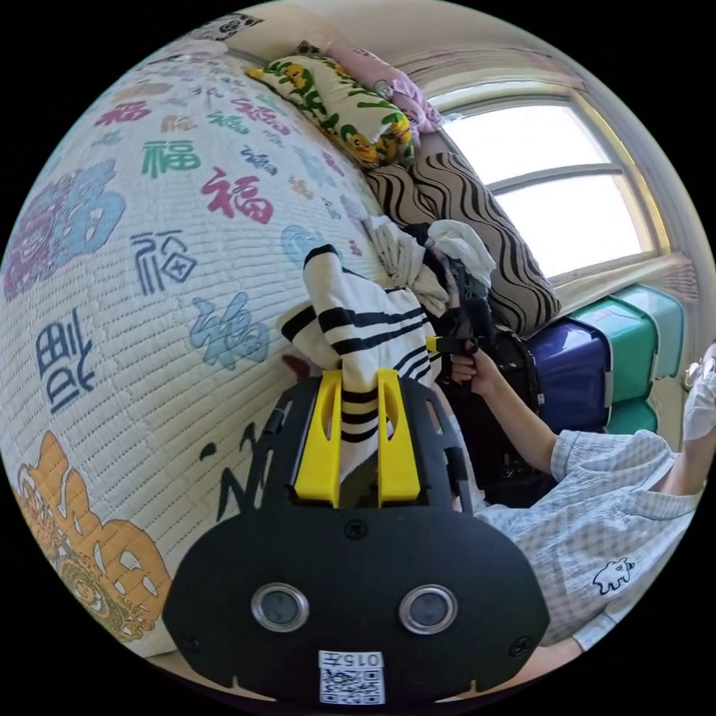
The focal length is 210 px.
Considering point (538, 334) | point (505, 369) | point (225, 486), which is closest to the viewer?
point (225, 486)

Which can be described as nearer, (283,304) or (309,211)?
(283,304)

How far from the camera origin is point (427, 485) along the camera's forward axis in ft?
0.20

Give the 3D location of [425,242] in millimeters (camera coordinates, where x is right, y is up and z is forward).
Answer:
(254, 487, 722)

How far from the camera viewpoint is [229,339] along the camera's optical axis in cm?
21.8

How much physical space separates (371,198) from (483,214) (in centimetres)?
62.1

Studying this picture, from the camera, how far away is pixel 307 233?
14.77 inches

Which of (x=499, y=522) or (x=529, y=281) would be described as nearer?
(x=499, y=522)

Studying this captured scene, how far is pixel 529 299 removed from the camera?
0.87 metres

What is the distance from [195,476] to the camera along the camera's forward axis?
0.15m

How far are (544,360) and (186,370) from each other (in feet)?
3.76

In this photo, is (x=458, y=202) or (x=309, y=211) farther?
(x=458, y=202)

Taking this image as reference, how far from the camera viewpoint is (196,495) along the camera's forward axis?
143 millimetres

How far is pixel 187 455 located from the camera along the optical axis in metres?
0.15

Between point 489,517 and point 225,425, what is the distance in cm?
45.0

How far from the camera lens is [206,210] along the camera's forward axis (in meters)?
0.20

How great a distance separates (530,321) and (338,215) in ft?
3.56

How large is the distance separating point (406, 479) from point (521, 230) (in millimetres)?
1619

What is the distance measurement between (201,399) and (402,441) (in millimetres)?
210

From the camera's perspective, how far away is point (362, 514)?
0.05m

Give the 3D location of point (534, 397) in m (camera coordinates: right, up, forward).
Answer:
(0.729, -0.136, 0.694)

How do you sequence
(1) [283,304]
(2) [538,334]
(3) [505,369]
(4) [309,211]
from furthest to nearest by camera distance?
(2) [538,334]
(3) [505,369]
(4) [309,211]
(1) [283,304]

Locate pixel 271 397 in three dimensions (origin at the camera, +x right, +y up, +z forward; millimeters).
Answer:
(-116, -41, 251)
